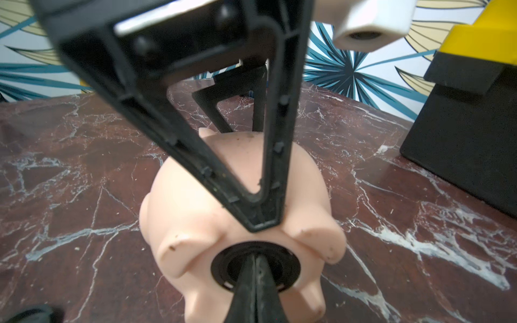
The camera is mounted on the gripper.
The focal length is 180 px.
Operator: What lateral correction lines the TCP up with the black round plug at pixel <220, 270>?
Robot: Left by 0.016 m.
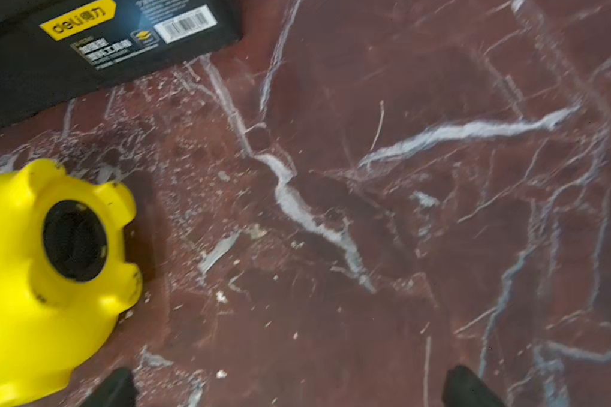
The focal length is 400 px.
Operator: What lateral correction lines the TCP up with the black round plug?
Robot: Left by 0.121 m.
